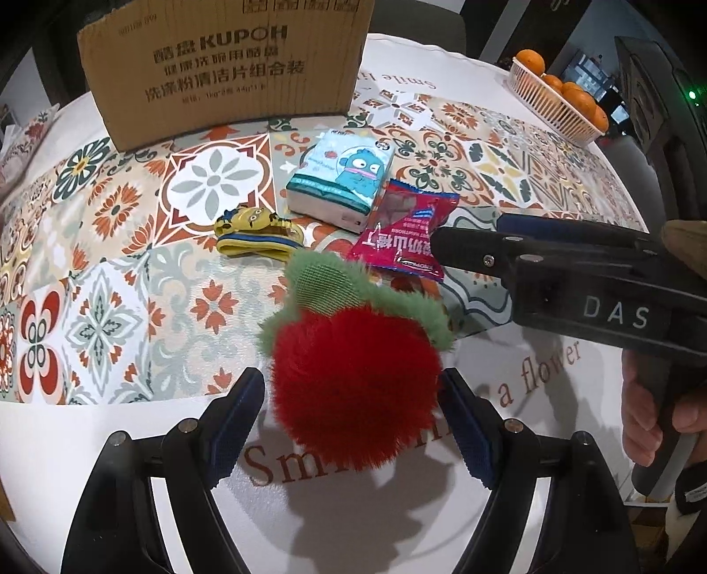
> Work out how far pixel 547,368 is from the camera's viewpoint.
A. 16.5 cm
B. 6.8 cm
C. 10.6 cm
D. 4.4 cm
A
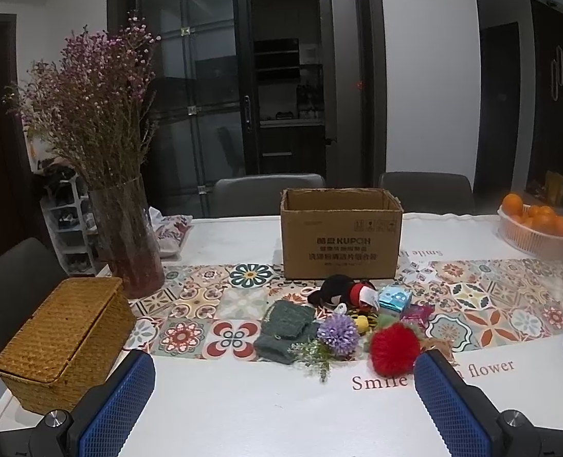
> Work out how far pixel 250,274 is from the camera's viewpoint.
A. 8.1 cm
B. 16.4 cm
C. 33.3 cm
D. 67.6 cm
D
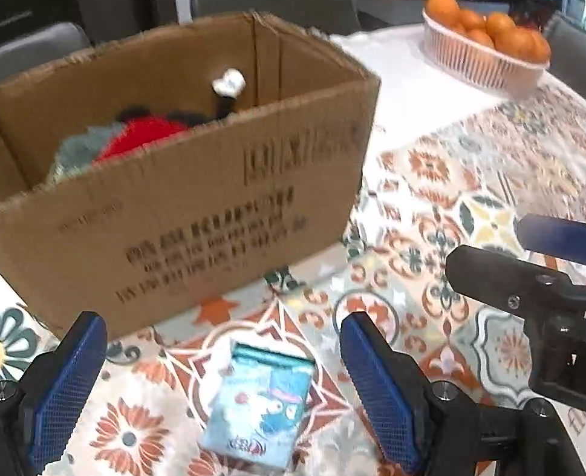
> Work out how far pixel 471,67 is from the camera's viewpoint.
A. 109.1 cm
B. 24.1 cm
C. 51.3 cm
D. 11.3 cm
C
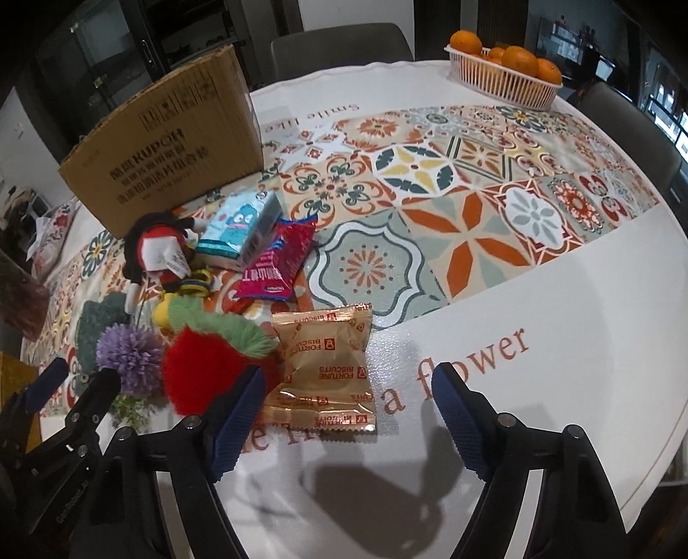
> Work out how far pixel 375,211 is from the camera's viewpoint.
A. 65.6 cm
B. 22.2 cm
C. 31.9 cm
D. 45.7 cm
B
